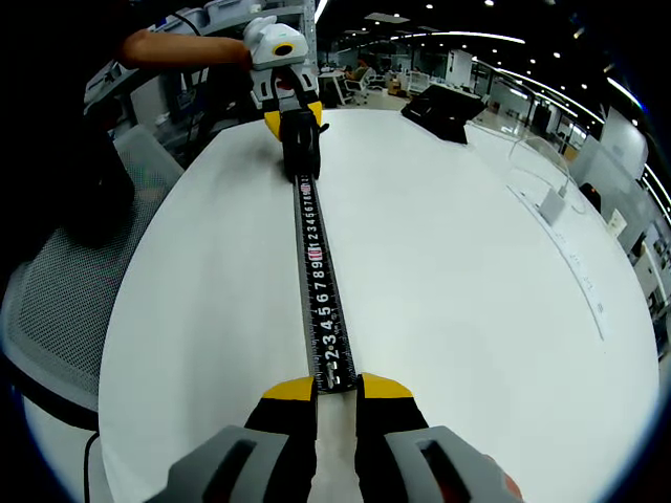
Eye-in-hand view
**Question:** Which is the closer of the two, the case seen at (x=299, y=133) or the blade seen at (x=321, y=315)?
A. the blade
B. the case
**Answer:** A

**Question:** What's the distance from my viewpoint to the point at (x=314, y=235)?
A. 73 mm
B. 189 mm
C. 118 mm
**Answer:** B

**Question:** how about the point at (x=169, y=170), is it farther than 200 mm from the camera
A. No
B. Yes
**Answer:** B

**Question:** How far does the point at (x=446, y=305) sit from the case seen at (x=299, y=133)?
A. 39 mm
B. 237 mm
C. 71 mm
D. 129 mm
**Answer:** B

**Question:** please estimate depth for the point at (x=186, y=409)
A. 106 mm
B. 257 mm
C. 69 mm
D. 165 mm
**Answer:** A

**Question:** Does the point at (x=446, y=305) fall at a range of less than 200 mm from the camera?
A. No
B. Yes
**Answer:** B

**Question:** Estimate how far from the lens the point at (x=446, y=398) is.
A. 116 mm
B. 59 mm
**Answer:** A

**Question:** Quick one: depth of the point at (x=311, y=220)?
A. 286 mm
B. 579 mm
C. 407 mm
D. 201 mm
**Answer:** D

